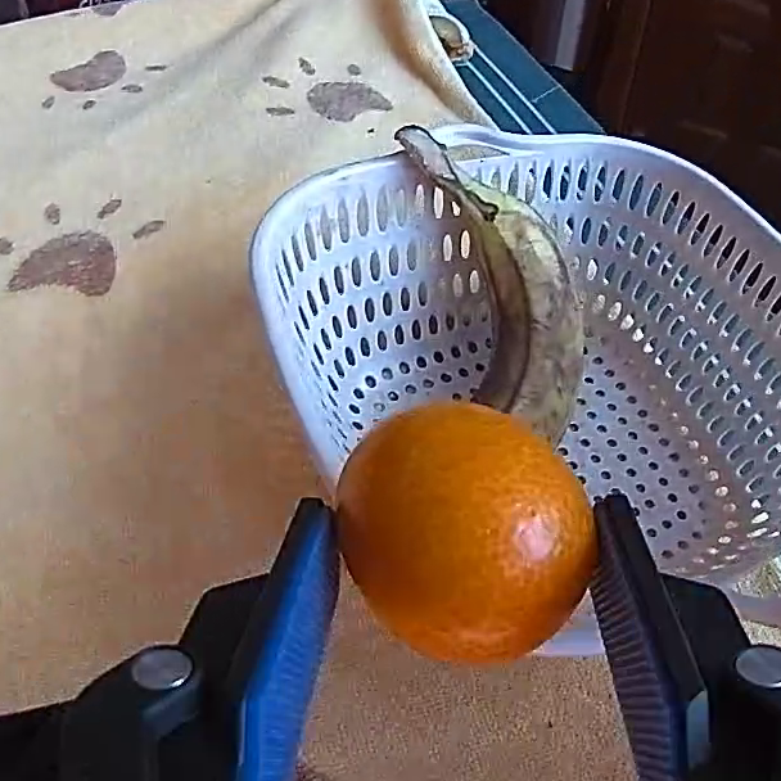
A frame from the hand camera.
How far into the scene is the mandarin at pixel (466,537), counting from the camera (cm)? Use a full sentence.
The distance from the camera to the mandarin at pixel (466,537) is 10.4 centimetres.
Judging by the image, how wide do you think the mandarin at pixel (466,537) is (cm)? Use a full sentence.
The width across the mandarin at pixel (466,537) works out to 3.5 centimetres.
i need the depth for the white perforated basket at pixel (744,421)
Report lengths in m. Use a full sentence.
The estimated depth of the white perforated basket at pixel (744,421) from the camera is 0.258 metres.
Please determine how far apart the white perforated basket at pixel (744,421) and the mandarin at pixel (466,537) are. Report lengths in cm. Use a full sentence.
The 3D distance between the white perforated basket at pixel (744,421) and the mandarin at pixel (466,537) comes to 18.1 centimetres.
